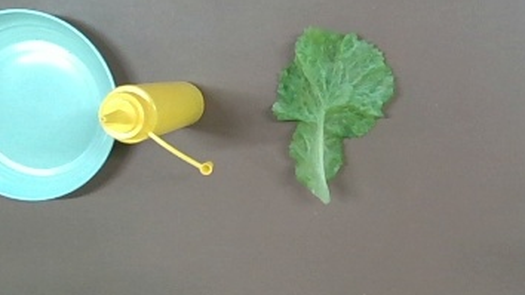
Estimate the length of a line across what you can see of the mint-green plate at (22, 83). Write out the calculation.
True size ≈ 20.0 cm
Edge pixels: (22, 9), (22, 199)
Size in pixels = 199 − 9 = 190 px
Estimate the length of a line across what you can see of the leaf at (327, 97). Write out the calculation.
True size ≈ 13.9 cm
Edge pixels: (291, 155), (363, 40)
Size in pixels = √((363 − 291)² + (155 − 40)²) = 136 px
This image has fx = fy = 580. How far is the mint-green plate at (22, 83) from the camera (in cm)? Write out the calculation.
Distance = focal length × true size / size in pixels = 580 × 20.0 / 190 = 61.1 cm
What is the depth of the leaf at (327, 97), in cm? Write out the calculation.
Distance = focal length × true size / size in pixels = 580 × 13.9 / 136 = 59.3 cm
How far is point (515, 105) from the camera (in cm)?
58.5
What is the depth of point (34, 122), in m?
0.614
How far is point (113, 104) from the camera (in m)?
0.459
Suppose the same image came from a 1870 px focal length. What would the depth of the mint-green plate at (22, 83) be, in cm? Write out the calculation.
Distance = focal length × true size / size in pixels = 1870 × 20.0 / 190 = 196.8 cm
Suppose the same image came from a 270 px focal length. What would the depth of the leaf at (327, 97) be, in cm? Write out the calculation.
Distance = focal length × true size / size in pixels = 270 × 13.9 / 136 = 27.6 cm
